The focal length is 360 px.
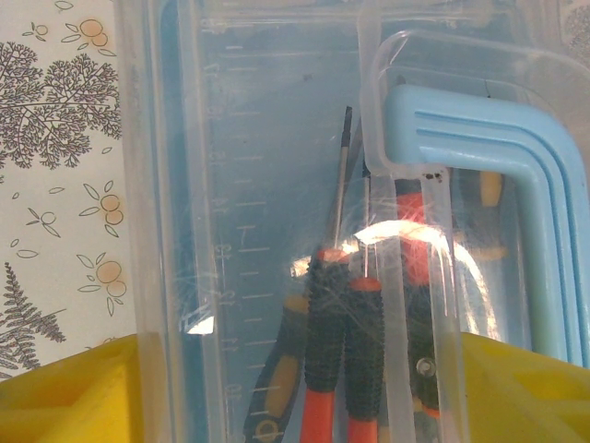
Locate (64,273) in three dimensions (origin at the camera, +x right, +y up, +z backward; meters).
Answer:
(-0.124, -0.027, -0.189)

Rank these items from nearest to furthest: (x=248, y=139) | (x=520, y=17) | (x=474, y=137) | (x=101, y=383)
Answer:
(x=101, y=383) → (x=474, y=137) → (x=248, y=139) → (x=520, y=17)

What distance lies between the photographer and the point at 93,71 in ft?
0.636

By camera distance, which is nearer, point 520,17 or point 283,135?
point 283,135

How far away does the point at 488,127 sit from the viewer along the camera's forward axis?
9.7 cm

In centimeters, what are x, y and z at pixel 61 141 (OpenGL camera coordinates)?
(-12.7, 4.3, -19.0)

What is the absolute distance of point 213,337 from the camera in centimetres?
18.2

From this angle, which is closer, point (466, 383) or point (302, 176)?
point (466, 383)

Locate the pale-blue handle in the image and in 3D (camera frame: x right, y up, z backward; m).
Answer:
[498, 147], at (0.055, 0.021, -0.098)

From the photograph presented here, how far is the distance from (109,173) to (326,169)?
0.390ft

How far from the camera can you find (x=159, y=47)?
0.198m

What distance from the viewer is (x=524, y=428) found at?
0.065 m

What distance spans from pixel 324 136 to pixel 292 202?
43 millimetres

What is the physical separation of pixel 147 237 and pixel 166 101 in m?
0.075

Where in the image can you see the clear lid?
[249,139]

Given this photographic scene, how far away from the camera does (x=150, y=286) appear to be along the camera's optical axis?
0.631 ft

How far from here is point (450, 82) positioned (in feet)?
0.761

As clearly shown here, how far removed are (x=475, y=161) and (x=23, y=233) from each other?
21.2 centimetres

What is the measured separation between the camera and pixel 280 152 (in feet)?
0.656
